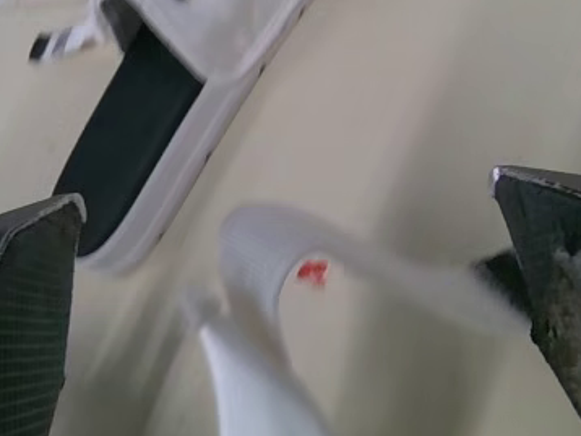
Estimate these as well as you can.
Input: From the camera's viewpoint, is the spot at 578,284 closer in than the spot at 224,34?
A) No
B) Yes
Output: B
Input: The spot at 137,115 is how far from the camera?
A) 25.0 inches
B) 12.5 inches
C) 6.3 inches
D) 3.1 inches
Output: B
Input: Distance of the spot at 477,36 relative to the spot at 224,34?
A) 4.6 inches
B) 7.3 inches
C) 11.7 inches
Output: A
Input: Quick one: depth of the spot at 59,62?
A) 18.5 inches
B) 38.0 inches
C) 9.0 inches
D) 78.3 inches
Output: A
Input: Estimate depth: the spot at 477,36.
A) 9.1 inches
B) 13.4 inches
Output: A
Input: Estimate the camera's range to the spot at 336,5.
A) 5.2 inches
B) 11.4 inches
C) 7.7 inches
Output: B
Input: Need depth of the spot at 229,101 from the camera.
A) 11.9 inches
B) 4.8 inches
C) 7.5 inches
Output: A
